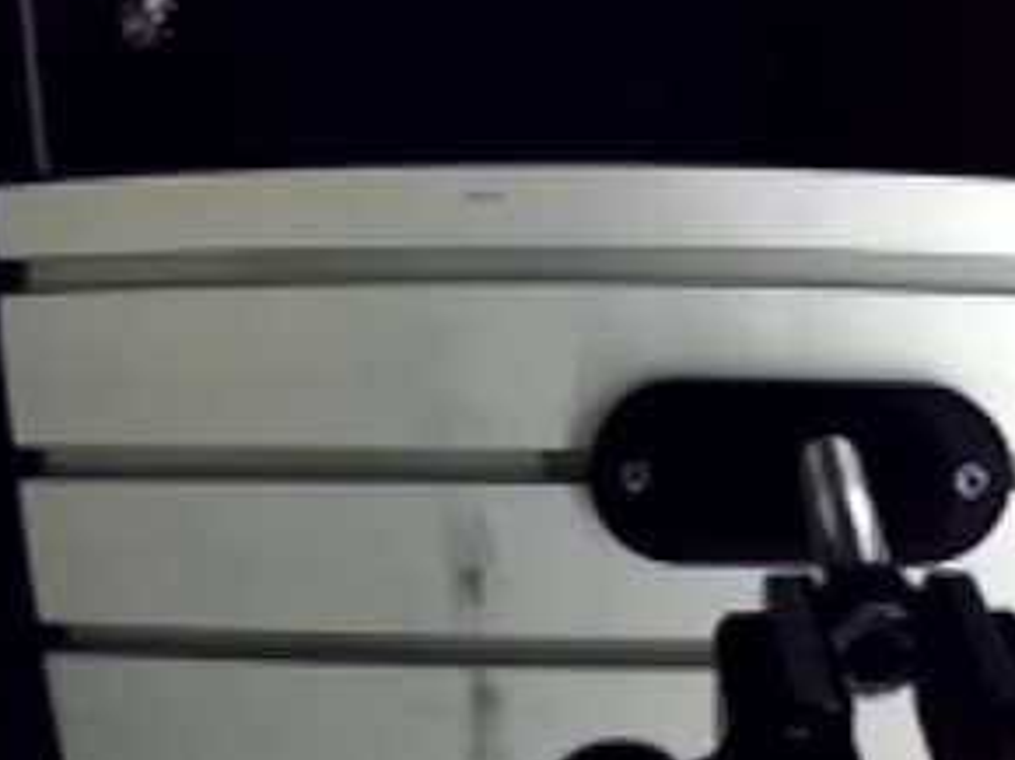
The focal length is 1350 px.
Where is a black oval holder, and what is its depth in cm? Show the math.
Location: (694, 471)
Edge pixels: (589, 472), (1013, 472)
Span in pixels = 1013 − 589 = 424 px
True span ≈ 10.4 cm
Depth = focal length × true span / span in pixels = 1350 × 10.4 / 424 = 33.1 cm
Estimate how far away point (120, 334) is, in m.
0.323
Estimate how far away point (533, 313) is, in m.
0.323
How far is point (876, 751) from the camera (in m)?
0.356
